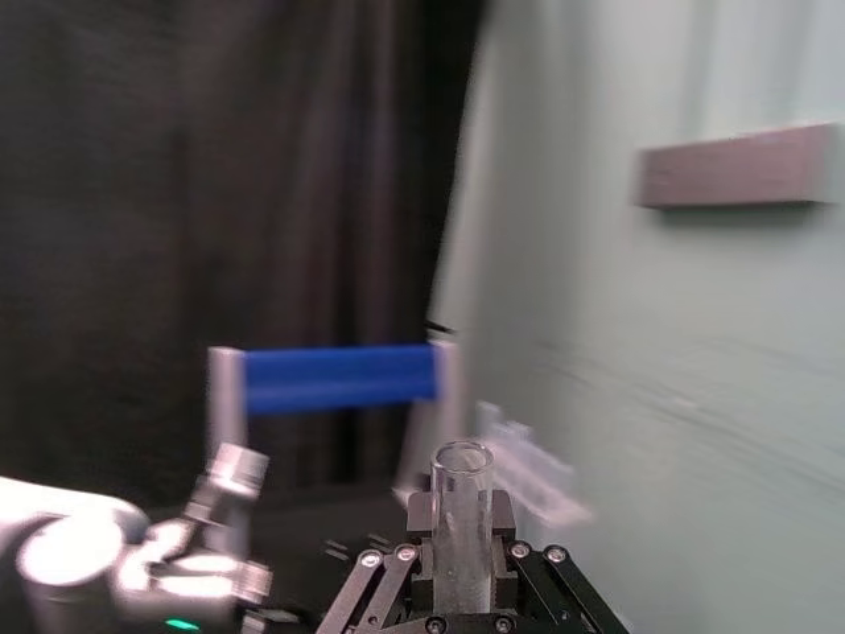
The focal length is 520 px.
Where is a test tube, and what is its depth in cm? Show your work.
Location: (453, 518)
Endpoints: (433, 527), (491, 527)
Apparent size = 491 - 433 = 58 px
Actual size ≈ 1.7 cm
Depth = focal length * actual size / apparent size = 520 * 1.7 / 58 = 15.2 cm
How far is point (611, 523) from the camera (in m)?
0.80
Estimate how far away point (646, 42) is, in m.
0.70
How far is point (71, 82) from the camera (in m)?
1.00
